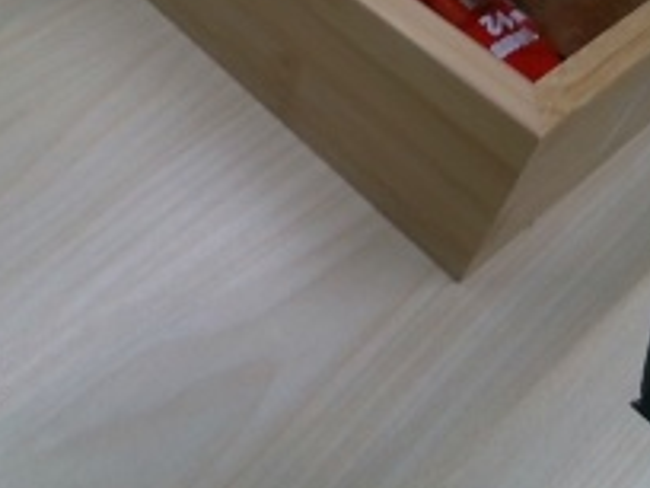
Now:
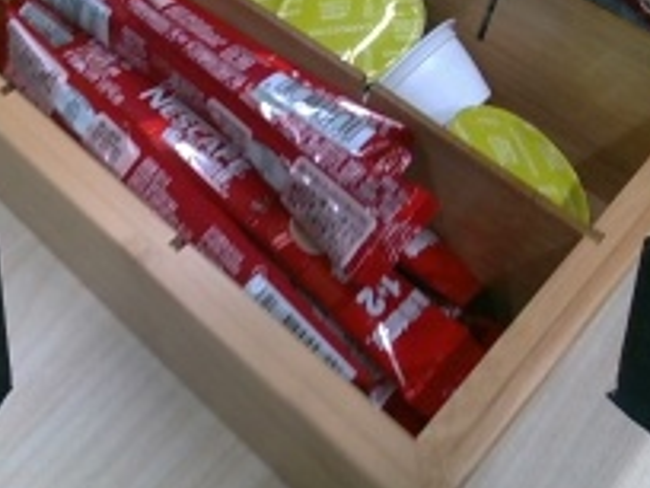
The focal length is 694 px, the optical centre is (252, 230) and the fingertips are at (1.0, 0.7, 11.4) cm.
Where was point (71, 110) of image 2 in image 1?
out of view
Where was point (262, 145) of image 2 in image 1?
out of view
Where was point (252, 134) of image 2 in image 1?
out of view
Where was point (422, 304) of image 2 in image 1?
[531, 37]
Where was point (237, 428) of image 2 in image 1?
[347, 169]
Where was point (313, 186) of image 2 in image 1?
out of view
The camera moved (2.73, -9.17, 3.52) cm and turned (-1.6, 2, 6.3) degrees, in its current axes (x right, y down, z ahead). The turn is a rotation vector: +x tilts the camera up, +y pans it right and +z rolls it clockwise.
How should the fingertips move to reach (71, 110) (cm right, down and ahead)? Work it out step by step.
Same point in image 1: out of view, so can't triangulate
Estimated depth ~ 18.7 cm
Right of the camera = (x - centre x) * depth / focal length = (71 - 252) * 18.7 / 694 = -4.9 cm
Down from the camera = (y - centre y) * depth / focal length = (110 - 230) * 18.7 / 694 = -3.2 cm
From the fingertips = (right, down, depth) - fingertips = (-4.9, -3.2, 18.7) - (1.0, 0.7, 11.4) = (-5.9, -3.9, 7.3) cm
Between the fingers? no
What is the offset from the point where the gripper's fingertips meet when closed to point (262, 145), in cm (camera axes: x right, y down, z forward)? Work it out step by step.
Same point in image 1: out of view, so can't triangulate
Estimated depth ~ 17.2 cm
Right of the camera = (x - centre x) * depth / focal length = (262 - 252) * 17.2 / 694 = 0.2 cm
Down from the camera = (y - centre y) * depth / focal length = (145 - 230) * 17.2 / 694 = -2.1 cm
From the fingertips = (right, down, depth) - fingertips = (0.2, -2.1, 17.2) - (1.0, 0.7, 11.4) = (-0.8, -2.8, 5.8) cm
Between the fingers? no
